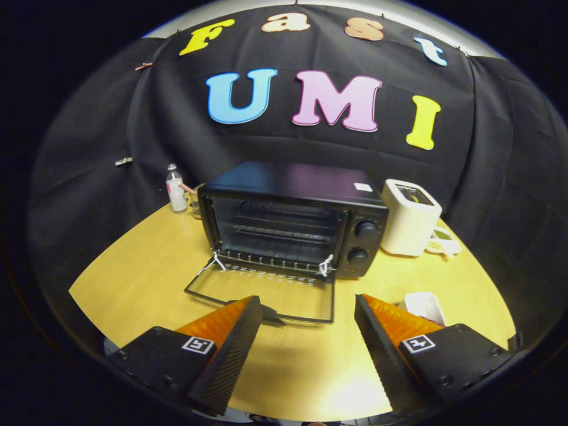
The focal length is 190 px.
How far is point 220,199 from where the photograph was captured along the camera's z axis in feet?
1.25

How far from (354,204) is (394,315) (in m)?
0.21

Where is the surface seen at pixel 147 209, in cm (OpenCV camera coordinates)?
(-70.0, -3.1, 80.4)

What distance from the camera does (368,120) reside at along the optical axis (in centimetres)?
66.4

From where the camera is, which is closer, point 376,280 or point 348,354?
point 348,354

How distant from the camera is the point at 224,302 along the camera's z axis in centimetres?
28.2

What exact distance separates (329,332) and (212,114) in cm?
92.9

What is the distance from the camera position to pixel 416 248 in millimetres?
395

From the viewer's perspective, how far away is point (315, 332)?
0.828 ft

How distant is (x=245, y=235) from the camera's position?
17.70 inches

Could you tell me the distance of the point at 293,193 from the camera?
29.3 centimetres

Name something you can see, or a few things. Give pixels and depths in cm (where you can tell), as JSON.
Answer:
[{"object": "small white tray", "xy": [425, 306], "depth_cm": 23.9}, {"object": "small clear bottle", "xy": [176, 188]}, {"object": "glass door", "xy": [263, 293]}, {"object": "white toaster", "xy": [410, 216], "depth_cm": 37.4}, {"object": "black toaster oven", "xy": [296, 219], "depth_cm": 46.7}, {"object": "wooden table", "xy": [148, 278], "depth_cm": 35.3}]

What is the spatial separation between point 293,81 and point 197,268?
0.82 metres

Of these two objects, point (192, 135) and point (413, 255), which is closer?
point (413, 255)

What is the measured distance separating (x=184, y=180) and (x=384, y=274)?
898mm

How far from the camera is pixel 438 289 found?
28.9 centimetres

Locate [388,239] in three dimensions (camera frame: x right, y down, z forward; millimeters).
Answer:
(255, 75, 423)

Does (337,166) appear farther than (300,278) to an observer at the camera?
Yes
